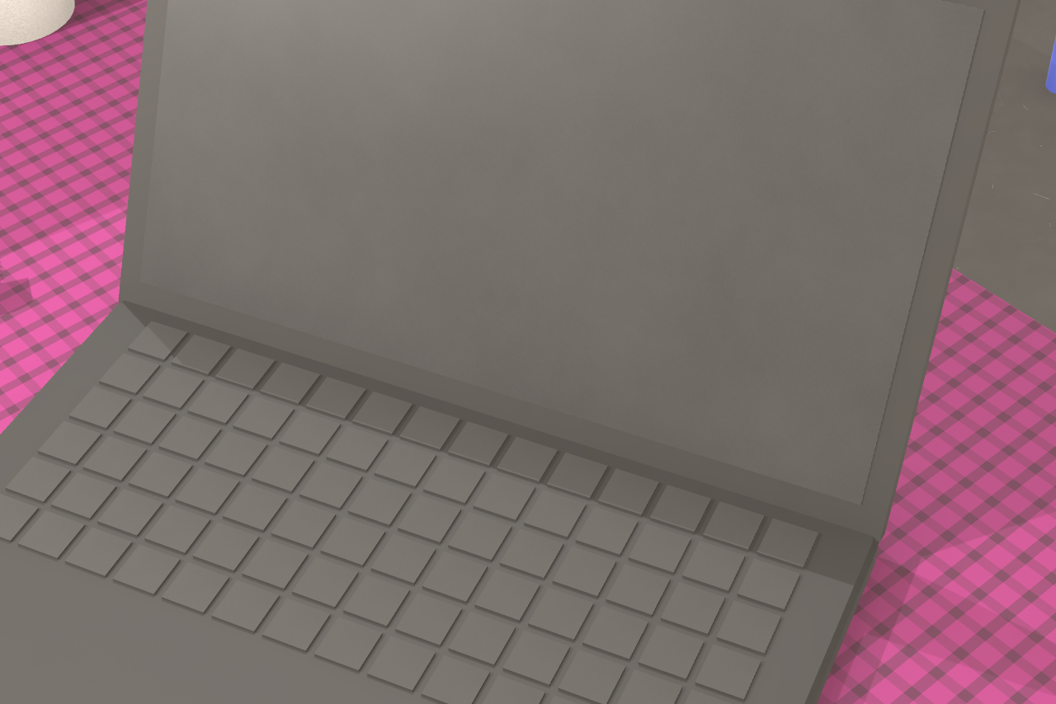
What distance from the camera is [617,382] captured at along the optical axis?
636 millimetres

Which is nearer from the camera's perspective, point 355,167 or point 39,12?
point 355,167

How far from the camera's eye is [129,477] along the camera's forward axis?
0.642 m

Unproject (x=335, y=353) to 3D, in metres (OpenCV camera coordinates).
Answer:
(-0.071, 0.000, 0.678)

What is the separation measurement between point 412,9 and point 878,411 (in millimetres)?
207

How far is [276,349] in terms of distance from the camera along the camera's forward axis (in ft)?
2.253

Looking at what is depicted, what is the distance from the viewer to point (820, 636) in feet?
1.921

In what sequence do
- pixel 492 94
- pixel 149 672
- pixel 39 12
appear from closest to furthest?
pixel 149 672 < pixel 492 94 < pixel 39 12

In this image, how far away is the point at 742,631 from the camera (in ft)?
1.924

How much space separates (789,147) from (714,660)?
0.165 m

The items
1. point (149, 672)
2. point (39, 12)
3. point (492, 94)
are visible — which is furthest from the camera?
point (39, 12)

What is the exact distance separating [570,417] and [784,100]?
0.136 m

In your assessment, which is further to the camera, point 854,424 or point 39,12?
point 39,12

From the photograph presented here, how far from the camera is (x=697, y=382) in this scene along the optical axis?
24.59 inches

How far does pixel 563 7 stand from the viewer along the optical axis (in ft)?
1.999

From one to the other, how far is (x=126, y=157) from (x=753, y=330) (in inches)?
12.40

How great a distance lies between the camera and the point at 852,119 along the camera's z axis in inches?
22.90

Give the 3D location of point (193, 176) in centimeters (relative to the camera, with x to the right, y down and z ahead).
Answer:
(-12.3, -6.5, 68.1)

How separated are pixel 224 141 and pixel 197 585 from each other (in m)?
0.167

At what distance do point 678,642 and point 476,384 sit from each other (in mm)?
127

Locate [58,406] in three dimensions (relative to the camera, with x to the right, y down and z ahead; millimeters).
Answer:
(-169, 20, 668)

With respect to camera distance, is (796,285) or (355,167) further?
(355,167)

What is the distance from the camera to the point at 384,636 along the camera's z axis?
590 mm
